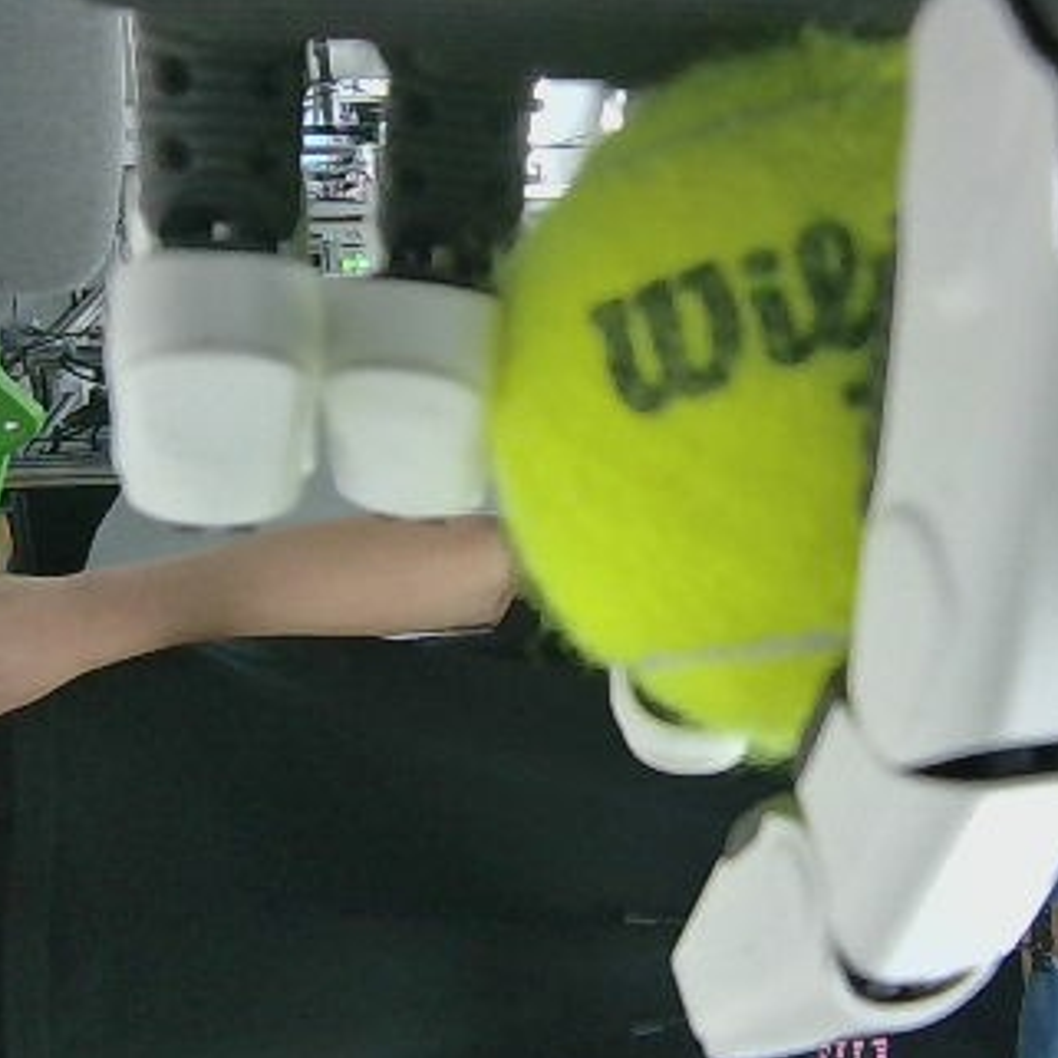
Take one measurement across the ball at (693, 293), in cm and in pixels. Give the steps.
True size ~ 5.0 cm
Endpoints: (660, 705), (713, 64)
Size in pixels = sqrt((713 - 660)**2 + (705 - 64)**2) = 643 px
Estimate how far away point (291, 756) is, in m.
1.008
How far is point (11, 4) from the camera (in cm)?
126.2
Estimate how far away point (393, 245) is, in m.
0.140
